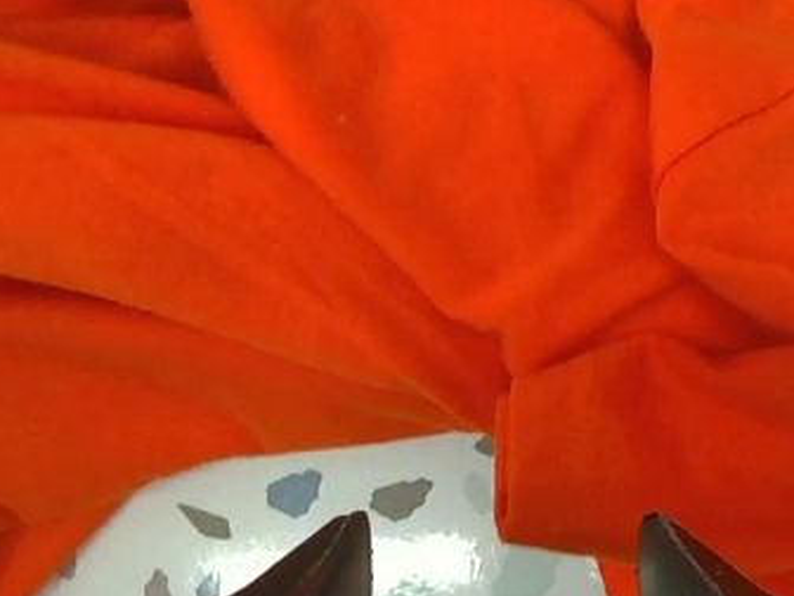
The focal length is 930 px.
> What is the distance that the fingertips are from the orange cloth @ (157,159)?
approximately 12.2 centimetres
